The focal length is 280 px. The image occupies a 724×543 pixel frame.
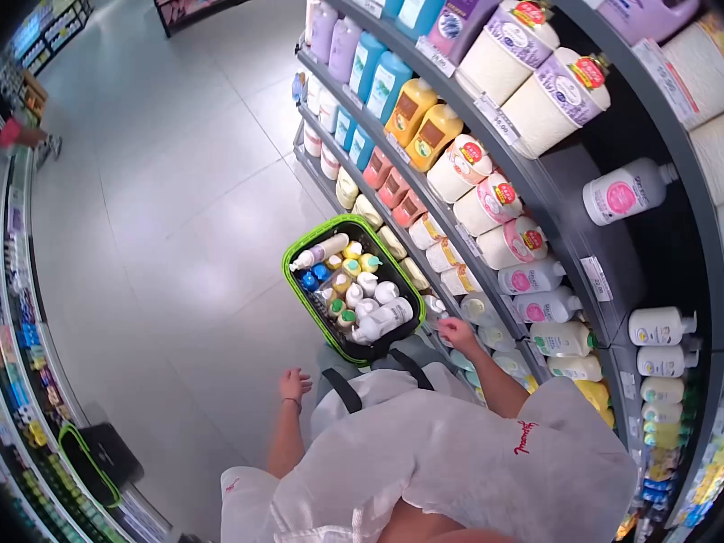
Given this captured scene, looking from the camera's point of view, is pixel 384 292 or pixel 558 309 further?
pixel 384 292

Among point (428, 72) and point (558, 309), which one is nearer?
point (428, 72)

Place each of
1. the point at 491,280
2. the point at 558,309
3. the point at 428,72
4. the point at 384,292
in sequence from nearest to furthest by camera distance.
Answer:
the point at 428,72 → the point at 558,309 → the point at 491,280 → the point at 384,292

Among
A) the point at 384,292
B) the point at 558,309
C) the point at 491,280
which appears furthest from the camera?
the point at 384,292

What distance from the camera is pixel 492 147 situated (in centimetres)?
42.9

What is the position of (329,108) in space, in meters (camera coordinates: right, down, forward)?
(-0.124, -0.597, 0.892)

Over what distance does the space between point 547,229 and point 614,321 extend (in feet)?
0.836

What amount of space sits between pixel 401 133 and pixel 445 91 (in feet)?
0.790

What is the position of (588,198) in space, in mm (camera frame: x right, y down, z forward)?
(453, -147, 407)

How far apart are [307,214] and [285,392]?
1.245 metres

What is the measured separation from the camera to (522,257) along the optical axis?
0.577 meters

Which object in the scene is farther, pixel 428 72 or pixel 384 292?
pixel 384 292

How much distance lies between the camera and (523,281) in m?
0.620

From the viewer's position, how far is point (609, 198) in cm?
35.4

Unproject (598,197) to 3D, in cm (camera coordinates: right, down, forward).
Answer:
(45.9, -14.3, 38.2)

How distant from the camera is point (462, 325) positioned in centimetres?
64.5

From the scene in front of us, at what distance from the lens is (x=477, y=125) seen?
425mm

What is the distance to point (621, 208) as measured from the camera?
0.337 metres

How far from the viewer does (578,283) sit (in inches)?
16.41

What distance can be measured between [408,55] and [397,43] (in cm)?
3.8

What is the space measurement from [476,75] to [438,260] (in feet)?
2.305

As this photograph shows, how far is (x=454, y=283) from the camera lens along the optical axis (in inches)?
38.30

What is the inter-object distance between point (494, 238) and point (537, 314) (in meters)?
0.235
